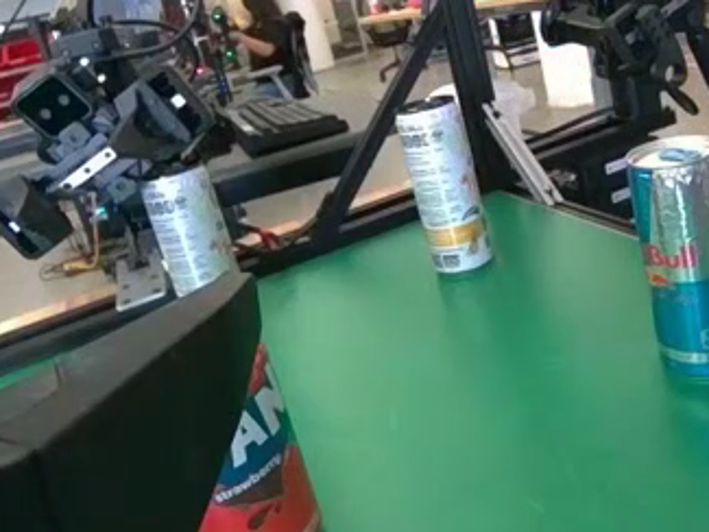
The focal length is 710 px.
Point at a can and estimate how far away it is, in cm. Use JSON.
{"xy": [673, 164], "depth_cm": 37.6}
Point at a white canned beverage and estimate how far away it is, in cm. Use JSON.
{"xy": [179, 195], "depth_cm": 51.0}
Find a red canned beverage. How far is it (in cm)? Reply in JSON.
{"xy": [260, 526], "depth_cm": 32.9}
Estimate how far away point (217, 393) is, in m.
0.090
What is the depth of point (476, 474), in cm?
37.4
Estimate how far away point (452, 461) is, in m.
0.387
